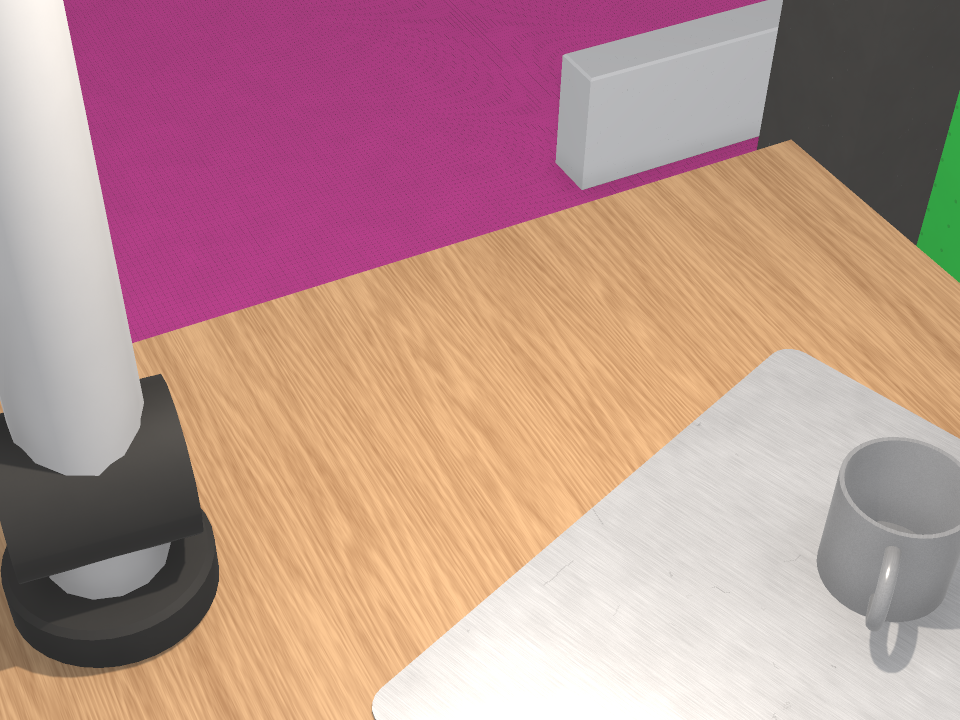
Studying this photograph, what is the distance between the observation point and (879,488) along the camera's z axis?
3.130 ft

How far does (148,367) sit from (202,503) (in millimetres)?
142

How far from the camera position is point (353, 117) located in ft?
8.764

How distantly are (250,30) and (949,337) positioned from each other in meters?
2.035

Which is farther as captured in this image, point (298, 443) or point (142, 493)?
point (298, 443)

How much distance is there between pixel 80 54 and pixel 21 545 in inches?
85.40

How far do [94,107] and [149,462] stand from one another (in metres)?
1.989

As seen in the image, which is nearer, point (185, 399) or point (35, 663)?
point (35, 663)

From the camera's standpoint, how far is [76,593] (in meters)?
0.879

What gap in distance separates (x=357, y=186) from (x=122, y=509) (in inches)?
68.34

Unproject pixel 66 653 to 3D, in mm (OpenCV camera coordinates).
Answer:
(-243, 172, 874)

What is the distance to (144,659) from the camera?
0.885 meters

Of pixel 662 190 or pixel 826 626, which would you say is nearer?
pixel 826 626

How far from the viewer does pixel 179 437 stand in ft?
2.729

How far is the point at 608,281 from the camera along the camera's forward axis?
1.160m

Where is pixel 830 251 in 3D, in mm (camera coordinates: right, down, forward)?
(281, -87, 1193)

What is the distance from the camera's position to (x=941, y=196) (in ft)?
4.816

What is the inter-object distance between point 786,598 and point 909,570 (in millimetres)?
82

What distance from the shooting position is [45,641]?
2.867ft

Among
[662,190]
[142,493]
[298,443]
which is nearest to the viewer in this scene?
[142,493]

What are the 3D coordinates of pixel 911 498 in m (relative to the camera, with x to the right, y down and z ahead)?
(0.276, 0.089, 0.953)

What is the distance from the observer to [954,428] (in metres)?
1.048

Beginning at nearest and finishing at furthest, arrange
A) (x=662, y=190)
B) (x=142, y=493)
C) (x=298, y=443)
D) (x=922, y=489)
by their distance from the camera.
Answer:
(x=142, y=493) → (x=922, y=489) → (x=298, y=443) → (x=662, y=190)
